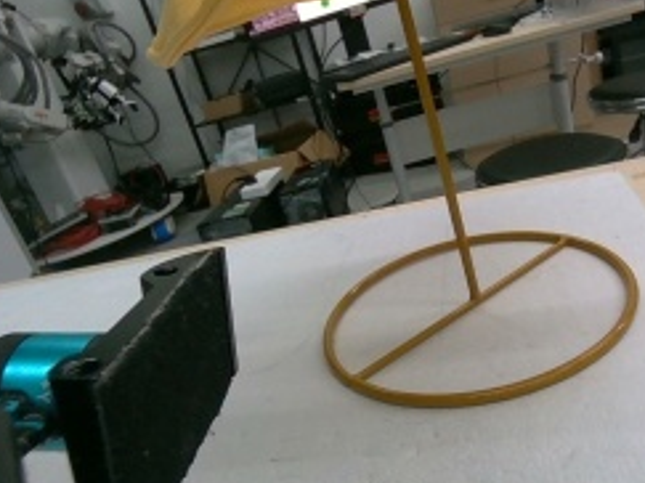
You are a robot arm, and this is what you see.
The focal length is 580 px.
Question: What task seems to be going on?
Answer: The gripper seems to be working near a yellow stand on a white table, perhaps to handle what hangs on it.

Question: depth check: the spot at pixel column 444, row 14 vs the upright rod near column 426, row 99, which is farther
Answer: the spot at pixel column 444, row 14

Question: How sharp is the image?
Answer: Slightly blurry and low resolution

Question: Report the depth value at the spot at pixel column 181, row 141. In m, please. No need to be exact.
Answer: 3.5 m

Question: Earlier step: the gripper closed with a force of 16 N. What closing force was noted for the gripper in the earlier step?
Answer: 16 N

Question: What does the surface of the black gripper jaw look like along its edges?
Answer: Scuffed and worn

